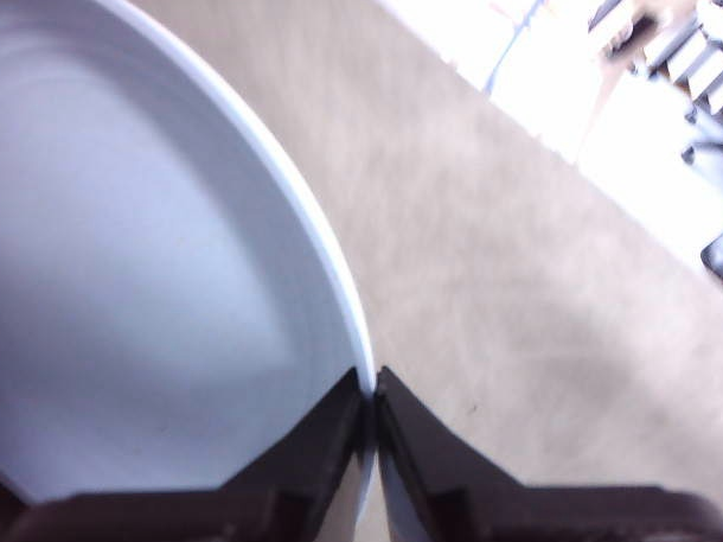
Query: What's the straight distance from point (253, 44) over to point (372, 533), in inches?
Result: ~19 in.
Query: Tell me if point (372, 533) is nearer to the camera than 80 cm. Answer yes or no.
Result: Yes.
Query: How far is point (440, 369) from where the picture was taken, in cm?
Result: ~43 cm.
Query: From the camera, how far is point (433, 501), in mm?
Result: ~68 mm.
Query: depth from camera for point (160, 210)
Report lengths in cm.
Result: ~15 cm.
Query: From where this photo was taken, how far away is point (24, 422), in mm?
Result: ~182 mm.
